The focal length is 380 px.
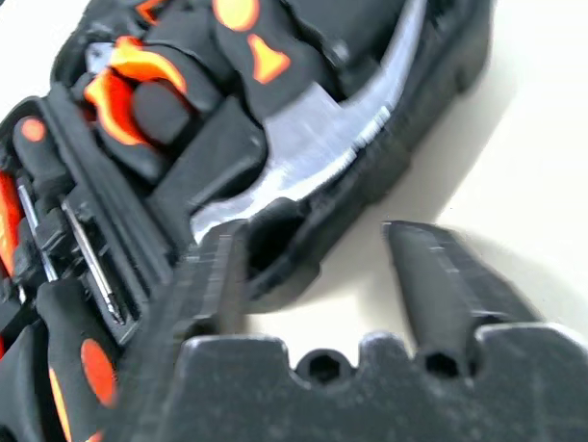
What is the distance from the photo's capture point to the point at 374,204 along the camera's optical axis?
12.6 centimetres

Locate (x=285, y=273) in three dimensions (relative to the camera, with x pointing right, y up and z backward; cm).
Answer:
(-0.3, -1.6, -11.5)

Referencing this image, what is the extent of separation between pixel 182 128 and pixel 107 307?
7.8 centimetres

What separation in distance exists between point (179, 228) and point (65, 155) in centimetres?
8.7

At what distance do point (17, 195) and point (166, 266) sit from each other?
0.428ft

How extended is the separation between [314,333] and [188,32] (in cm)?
14.3

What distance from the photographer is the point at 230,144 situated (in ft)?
0.46

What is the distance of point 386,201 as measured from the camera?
0.13m

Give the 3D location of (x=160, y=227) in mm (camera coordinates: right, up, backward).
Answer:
(-51, -2, -144)

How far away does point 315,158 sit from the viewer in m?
0.12

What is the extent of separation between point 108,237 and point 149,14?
129 mm

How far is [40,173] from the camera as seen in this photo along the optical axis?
18.7cm

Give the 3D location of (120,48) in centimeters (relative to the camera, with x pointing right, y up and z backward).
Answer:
(-8.7, 8.7, -18.9)

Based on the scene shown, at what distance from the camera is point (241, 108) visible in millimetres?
143

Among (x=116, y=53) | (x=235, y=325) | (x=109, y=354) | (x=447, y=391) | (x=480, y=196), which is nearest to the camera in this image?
(x=447, y=391)

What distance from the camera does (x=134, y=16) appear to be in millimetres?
208

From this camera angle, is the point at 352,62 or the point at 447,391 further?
the point at 352,62

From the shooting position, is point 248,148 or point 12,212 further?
point 12,212

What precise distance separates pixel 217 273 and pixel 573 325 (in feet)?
0.28

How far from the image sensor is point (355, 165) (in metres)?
0.11

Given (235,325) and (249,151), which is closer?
(235,325)

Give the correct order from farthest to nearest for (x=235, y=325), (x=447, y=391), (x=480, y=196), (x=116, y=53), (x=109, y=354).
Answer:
1. (x=116, y=53)
2. (x=109, y=354)
3. (x=480, y=196)
4. (x=235, y=325)
5. (x=447, y=391)

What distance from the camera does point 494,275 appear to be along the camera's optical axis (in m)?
0.08
